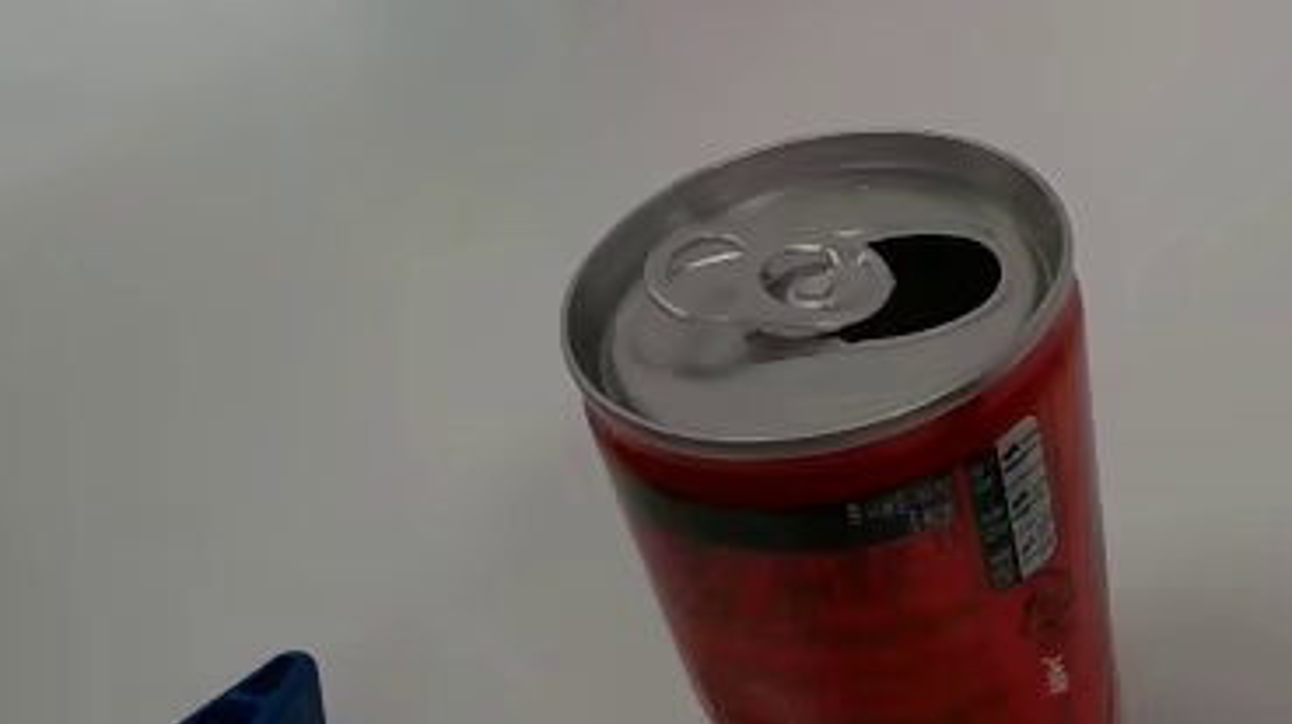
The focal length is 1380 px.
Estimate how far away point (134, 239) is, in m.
0.407
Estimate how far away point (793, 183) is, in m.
0.155
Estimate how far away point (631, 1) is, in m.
0.480
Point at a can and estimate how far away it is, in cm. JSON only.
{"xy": [856, 456], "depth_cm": 12.3}
